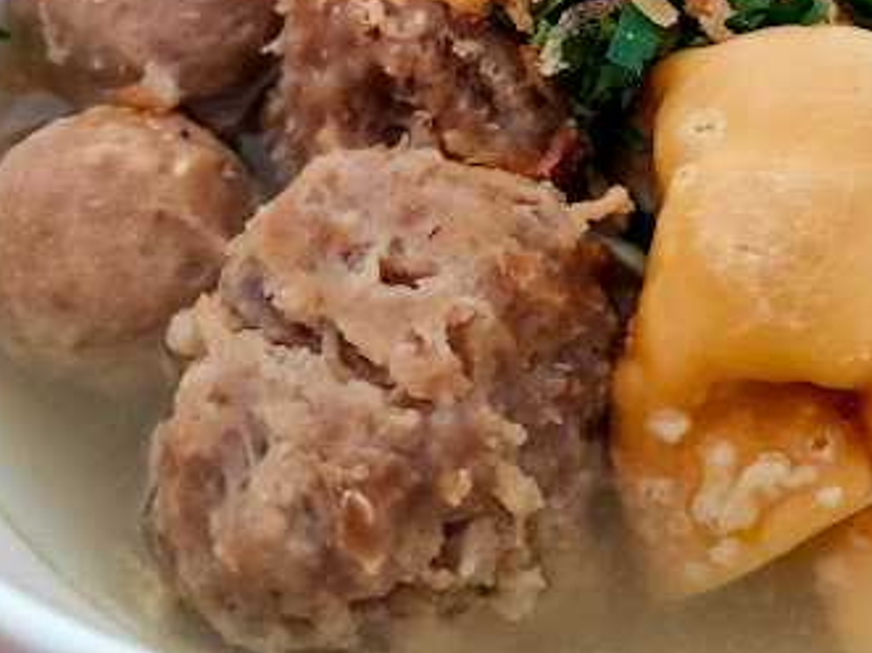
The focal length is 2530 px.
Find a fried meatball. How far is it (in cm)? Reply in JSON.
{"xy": [385, 406], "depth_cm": 32.3}
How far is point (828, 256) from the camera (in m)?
0.329
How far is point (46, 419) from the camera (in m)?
0.352
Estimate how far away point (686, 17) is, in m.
0.363
